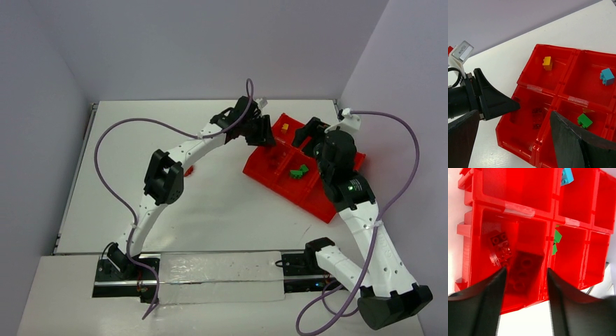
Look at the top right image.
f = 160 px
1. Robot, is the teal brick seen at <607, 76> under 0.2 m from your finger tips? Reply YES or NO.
NO
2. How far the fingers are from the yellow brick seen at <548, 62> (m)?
0.359
